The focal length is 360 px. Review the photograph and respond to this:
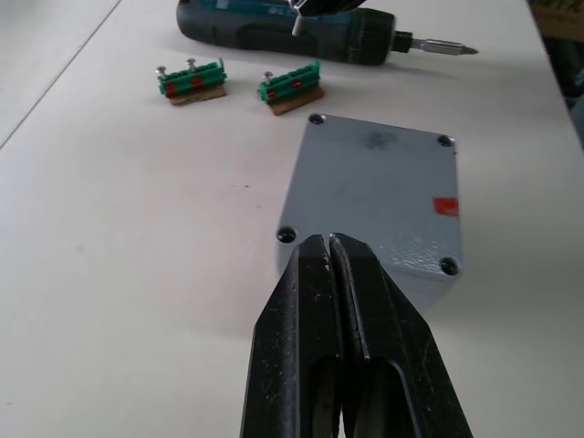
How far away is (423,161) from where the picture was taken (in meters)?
0.163

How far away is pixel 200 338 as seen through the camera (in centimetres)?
17.1

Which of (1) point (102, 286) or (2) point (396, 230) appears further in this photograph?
(1) point (102, 286)

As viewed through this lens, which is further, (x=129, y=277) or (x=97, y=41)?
(x=97, y=41)

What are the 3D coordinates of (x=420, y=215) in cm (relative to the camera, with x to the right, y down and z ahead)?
(5.2, -0.1, 14.6)

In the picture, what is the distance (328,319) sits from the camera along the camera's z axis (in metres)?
0.063

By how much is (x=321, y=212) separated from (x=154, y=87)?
19.9 cm

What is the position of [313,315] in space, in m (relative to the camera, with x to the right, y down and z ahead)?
(0.004, 0.017, 0.064)

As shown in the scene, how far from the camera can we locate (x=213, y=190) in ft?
0.724

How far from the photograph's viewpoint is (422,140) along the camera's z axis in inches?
6.75

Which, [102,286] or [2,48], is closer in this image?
[102,286]

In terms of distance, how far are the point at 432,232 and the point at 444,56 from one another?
0.229 meters

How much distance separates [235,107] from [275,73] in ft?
0.163

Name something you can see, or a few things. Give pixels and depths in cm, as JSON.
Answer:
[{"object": "lid", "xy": [379, 187], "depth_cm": 15.4}, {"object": "electric screwdriver", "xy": [275, 27], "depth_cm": 27.3}]

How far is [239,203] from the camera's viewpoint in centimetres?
21.5

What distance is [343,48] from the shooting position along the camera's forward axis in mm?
274

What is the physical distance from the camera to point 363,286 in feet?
0.226

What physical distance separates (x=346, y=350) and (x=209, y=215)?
0.525 feet
